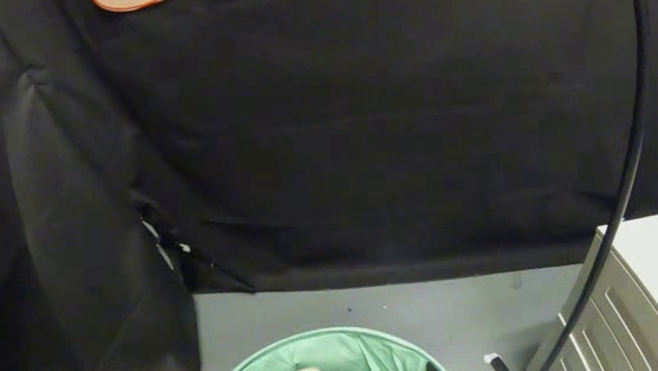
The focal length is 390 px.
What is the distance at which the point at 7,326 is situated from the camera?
568 millimetres

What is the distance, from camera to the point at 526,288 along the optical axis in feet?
3.53

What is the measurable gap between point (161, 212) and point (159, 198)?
0.05 metres

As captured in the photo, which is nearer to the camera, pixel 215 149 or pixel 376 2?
pixel 376 2

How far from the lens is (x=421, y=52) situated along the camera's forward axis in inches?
31.42

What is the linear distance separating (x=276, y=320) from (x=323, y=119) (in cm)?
71.6

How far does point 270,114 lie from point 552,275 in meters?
1.05

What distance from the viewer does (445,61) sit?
803 mm

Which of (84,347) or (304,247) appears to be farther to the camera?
(304,247)

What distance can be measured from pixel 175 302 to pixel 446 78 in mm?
1042

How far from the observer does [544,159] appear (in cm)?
90.6

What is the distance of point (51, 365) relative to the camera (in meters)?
0.64

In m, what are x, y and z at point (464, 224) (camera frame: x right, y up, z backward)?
(0.390, -0.116, -1.033)

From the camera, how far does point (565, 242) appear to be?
3.433 ft

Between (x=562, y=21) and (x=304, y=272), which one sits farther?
(x=304, y=272)

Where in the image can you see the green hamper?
[382,363]

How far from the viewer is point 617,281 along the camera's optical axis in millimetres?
490

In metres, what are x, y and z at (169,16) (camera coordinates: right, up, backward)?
(-0.363, 0.475, -0.764)
